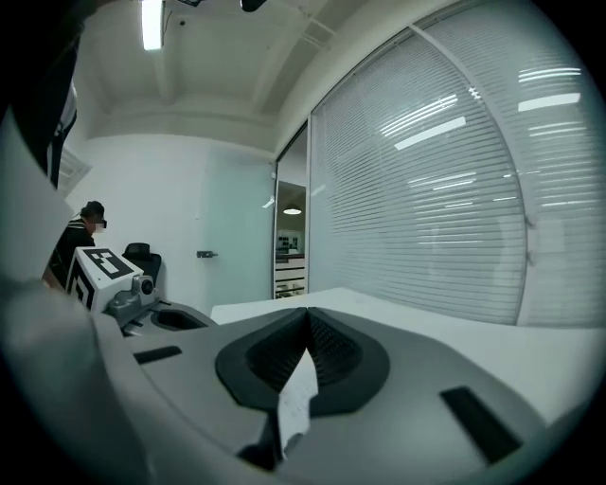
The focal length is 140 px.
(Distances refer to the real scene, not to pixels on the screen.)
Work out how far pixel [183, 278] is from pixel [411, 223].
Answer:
6.4 ft.
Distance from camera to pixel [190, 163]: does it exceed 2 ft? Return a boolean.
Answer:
True
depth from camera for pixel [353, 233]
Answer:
2.3 ft.
